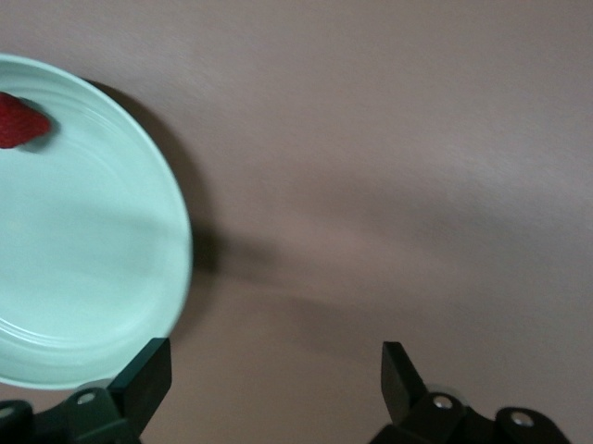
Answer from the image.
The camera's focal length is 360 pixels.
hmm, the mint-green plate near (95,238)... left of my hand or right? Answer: left
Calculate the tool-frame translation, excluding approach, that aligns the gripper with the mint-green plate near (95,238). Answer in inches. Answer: left: 4.7 and up: 1.9
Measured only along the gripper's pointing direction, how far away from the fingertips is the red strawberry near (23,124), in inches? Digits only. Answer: 1.7
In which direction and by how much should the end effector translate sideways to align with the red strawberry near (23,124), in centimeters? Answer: left: 14.3
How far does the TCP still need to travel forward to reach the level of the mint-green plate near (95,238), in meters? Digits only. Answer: 0.066
